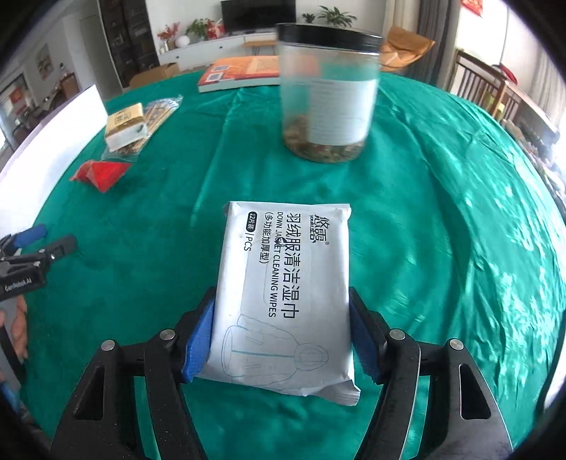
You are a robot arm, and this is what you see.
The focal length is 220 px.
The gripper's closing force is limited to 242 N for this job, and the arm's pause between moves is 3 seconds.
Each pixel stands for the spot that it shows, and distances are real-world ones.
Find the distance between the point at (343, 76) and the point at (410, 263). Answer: roughly 0.142 m
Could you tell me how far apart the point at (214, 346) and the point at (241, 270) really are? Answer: roughly 0.040 m
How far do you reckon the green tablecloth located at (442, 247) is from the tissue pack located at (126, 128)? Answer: roughly 0.335 m
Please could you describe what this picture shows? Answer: A black gripper is positioned around a white packet of down jacket cleaning wipes on a green-covered table, with a clear lidded container and other small items further back in a room.
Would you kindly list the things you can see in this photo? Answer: I can see a white packet of cleaning wipes, a clear container with a dark lid, a green cloth, some small packaged items, an orange and white item, plants, a chair and black gripper fingers.
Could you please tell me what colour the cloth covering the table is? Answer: The cloth is green.
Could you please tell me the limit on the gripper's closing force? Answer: The gripper's closing force is limited to 242 N.
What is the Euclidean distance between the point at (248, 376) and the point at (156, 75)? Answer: roughly 2.996 m
